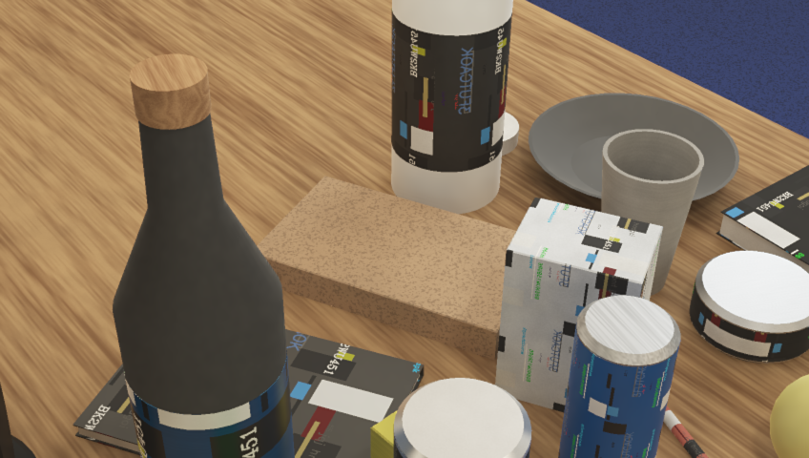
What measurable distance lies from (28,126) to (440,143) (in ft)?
1.25

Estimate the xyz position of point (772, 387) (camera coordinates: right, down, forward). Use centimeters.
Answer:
(23.9, 10.3, 72.4)

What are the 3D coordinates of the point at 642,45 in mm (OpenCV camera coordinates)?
(648, -500, 3038)

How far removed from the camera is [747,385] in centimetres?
72.6

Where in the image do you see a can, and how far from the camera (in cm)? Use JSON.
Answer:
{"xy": [752, 306], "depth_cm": 73.5}

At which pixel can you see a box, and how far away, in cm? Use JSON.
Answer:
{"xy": [394, 262], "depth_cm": 78.3}

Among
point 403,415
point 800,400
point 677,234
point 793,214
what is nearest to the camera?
point 403,415

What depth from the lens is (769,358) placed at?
73.4cm

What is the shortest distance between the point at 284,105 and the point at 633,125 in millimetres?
310

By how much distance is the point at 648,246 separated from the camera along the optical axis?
0.65 m

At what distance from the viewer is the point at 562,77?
3.452ft

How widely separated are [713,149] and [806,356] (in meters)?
0.23

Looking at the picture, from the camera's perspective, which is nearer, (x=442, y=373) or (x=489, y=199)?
(x=442, y=373)

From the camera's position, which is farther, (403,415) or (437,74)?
(437,74)

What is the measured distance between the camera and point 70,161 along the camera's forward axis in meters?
0.93

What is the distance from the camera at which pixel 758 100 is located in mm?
2804

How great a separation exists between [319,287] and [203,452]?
278 millimetres

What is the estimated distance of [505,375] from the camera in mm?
705

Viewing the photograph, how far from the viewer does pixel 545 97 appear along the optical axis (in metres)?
1.02
